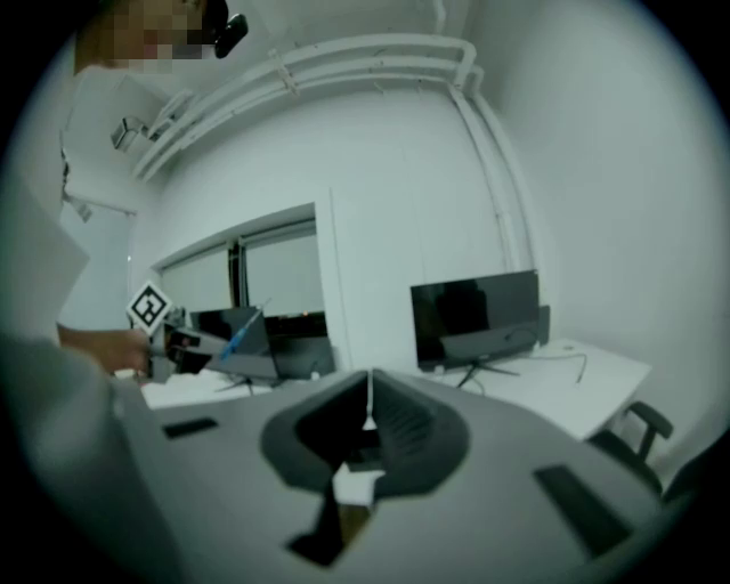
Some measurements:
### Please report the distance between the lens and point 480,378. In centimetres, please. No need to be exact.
about 66 cm

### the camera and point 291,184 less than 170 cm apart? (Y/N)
Y

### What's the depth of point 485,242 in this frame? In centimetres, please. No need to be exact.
about 88 cm

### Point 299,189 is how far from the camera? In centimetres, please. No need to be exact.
about 96 cm

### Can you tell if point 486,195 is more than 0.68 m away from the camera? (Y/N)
Y

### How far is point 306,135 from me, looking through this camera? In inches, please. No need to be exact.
about 38 in

